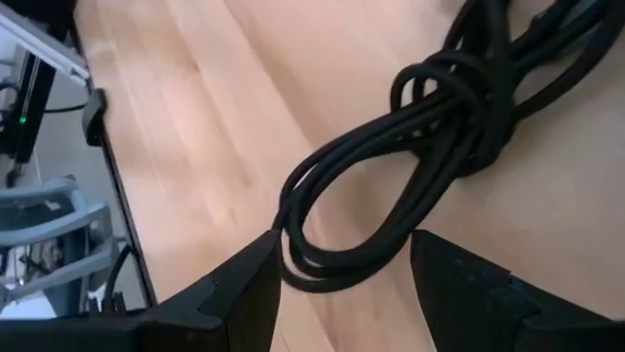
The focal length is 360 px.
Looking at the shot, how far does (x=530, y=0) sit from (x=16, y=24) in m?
0.493

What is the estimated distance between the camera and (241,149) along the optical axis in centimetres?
21.7

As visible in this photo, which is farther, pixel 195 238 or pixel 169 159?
pixel 169 159

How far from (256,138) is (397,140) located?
0.098 meters

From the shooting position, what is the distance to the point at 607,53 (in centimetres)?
10.3

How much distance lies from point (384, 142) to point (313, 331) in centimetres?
10.2

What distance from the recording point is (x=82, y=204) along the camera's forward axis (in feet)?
4.630

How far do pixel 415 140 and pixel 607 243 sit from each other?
2.54 inches

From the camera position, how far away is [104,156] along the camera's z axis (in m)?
0.366

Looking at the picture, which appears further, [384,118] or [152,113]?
[152,113]

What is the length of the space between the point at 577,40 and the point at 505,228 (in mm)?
61

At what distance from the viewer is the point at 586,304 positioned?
104 millimetres

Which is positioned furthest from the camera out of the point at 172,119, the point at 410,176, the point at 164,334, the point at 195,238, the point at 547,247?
the point at 172,119

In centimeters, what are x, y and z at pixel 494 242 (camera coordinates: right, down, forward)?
(6.2, 2.3, 12.2)

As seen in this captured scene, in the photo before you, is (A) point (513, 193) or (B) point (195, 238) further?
(B) point (195, 238)

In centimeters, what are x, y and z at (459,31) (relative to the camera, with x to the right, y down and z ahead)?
(5.2, -5.1, 12.6)

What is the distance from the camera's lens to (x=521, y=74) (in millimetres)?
111

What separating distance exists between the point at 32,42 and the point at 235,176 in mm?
348

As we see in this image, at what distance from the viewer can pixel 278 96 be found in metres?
0.196

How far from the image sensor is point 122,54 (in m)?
0.343

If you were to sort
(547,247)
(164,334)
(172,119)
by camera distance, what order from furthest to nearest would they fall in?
(172,119)
(547,247)
(164,334)

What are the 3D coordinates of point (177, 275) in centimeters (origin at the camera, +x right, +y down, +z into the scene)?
(-9.9, 7.3, 26.4)

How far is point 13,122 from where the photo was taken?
542 mm
